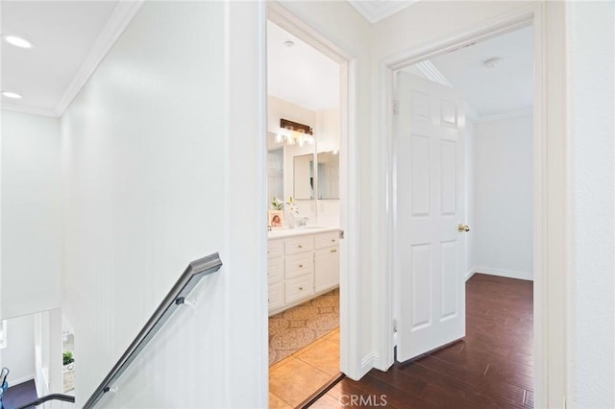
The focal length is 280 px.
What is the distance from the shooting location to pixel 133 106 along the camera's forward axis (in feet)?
5.46

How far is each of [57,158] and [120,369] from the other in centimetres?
343

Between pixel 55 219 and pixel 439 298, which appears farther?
pixel 55 219

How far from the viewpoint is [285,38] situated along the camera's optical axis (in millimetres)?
2332

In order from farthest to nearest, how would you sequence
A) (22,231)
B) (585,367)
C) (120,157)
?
(22,231) > (120,157) > (585,367)

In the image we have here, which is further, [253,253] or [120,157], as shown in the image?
[120,157]

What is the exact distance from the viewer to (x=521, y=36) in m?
2.41

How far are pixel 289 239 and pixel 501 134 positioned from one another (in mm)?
3919

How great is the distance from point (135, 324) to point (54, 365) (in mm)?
4792

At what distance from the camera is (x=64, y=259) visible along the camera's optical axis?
3465 millimetres

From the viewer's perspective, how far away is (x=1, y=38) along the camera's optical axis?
1.95 m

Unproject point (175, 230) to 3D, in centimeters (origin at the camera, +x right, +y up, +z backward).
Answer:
(-60, -12, -127)

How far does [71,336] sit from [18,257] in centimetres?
182

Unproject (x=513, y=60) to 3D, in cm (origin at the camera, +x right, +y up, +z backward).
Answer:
(211, 147, -284)

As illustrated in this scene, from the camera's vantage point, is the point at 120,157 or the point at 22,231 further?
the point at 22,231

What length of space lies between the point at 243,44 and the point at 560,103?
4.69 feet

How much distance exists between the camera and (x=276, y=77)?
10.2ft

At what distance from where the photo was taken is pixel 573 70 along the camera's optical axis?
54 cm

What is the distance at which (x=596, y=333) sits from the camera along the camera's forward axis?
517 millimetres

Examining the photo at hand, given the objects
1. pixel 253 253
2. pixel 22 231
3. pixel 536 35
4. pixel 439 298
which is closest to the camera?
pixel 253 253

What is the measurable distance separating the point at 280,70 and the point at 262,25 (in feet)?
6.67

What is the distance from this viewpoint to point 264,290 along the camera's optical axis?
1068 mm

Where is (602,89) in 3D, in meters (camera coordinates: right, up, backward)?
(0.55, 0.21, -0.52)
